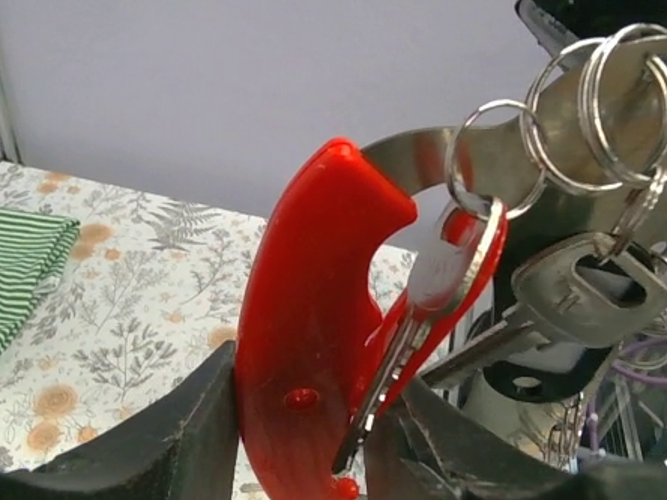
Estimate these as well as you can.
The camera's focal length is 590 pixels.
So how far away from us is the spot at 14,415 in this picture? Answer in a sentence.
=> The range from the camera to the spot at 14,415 is 20.8 inches.
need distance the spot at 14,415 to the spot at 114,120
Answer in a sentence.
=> A string stretched from the spot at 14,415 to the spot at 114,120 would measure 19.1 inches.
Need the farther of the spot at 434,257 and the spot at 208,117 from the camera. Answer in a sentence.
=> In this photo, of the spot at 434,257 and the spot at 208,117, the more distant one is the spot at 208,117.
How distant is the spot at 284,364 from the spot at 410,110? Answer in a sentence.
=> The distance from the spot at 410,110 to the spot at 284,364 is 27.1 inches.
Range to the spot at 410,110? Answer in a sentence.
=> The z-distance from the camera to the spot at 410,110 is 30.0 inches.
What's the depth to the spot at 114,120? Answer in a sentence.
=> The camera sees the spot at 114,120 at a depth of 34.1 inches.
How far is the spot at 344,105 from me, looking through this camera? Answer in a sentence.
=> Measured from the camera, the spot at 344,105 is 30.6 inches away.
